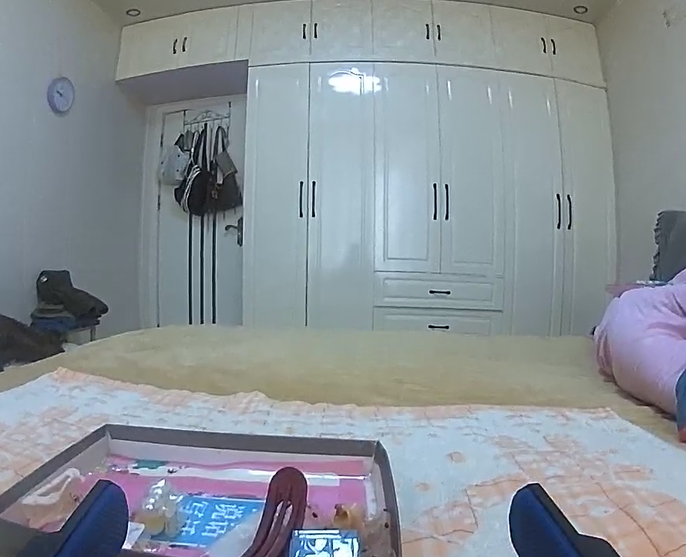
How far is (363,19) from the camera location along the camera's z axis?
281.7 centimetres

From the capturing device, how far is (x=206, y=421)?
0.60m

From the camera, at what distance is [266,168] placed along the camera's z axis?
2872mm

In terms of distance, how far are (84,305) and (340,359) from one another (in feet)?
5.83

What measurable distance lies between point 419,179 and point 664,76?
1625 mm

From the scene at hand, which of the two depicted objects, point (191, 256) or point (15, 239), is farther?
point (191, 256)

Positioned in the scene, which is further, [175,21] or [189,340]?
[175,21]

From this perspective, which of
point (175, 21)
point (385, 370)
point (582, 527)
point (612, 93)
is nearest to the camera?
point (582, 527)

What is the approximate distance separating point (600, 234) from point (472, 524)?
2.86 metres

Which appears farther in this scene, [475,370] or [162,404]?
[475,370]

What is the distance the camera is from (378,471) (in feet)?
1.38

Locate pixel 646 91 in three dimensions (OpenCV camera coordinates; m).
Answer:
(1.748, -1.166, 2.193)

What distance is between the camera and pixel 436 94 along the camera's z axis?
2.79 meters

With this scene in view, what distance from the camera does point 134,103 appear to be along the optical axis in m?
3.23

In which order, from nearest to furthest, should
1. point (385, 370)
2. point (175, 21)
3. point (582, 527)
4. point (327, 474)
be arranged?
point (582, 527), point (327, 474), point (385, 370), point (175, 21)

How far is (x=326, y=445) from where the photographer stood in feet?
1.49

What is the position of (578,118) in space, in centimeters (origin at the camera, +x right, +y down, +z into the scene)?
(153.3, -110.5, 272.2)

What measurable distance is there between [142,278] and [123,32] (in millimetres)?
1945

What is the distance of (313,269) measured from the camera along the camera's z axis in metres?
2.85

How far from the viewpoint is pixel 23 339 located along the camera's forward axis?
60.51 inches

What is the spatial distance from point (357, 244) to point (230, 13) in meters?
1.87

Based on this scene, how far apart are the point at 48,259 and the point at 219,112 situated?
1712mm

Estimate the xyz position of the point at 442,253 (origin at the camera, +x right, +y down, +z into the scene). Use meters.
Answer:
(0.593, -0.156, 2.793)
